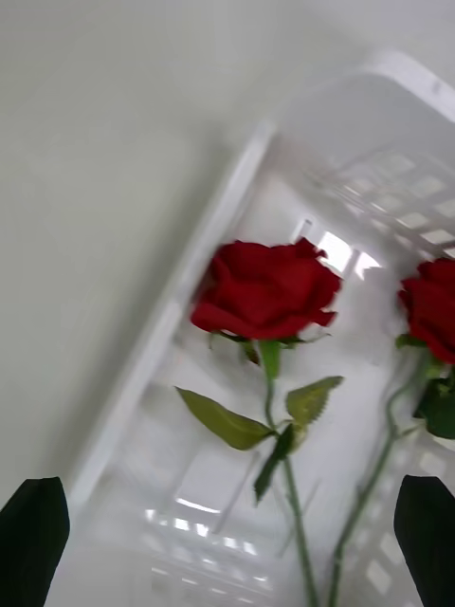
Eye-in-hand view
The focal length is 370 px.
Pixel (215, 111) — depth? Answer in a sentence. I'd estimate 27.5cm.
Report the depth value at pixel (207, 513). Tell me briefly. Maybe 28.7cm.
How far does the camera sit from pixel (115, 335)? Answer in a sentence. The camera is 27.4cm from pixel (115, 335).
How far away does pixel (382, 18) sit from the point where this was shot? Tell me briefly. Somewhere near 29.3cm.
